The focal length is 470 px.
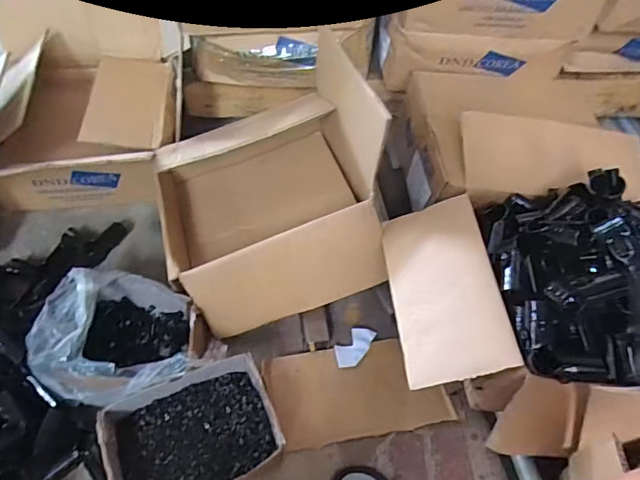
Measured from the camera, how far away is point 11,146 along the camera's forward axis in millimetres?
825

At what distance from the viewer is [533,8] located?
0.769 metres

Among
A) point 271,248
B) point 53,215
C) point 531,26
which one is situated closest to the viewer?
point 271,248

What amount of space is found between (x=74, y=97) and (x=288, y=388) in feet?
2.363

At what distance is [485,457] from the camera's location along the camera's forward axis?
698 millimetres

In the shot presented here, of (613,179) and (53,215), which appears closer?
(613,179)

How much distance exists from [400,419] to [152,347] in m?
0.404

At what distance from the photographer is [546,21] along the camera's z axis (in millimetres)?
789

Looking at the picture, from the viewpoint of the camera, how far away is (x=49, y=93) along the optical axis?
2.955ft

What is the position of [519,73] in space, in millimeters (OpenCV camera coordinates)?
(368, -307, 876)

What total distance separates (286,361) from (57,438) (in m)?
0.332

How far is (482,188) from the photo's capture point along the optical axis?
2.317 ft

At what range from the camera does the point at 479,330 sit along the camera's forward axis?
57.3 centimetres

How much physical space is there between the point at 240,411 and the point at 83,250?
0.393m

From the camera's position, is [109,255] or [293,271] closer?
[293,271]

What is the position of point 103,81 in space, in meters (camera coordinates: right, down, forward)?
(-0.428, -0.313, 0.908)

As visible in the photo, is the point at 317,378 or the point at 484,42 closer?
the point at 317,378

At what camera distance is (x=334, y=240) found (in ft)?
2.387

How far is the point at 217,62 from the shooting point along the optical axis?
33.63 inches

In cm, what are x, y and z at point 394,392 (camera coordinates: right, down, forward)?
(11.6, 24.0, 74.1)

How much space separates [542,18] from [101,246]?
847 millimetres

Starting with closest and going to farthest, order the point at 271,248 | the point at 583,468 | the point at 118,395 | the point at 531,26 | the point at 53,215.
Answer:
the point at 583,468, the point at 118,395, the point at 271,248, the point at 531,26, the point at 53,215

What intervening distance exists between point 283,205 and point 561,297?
19.70 inches
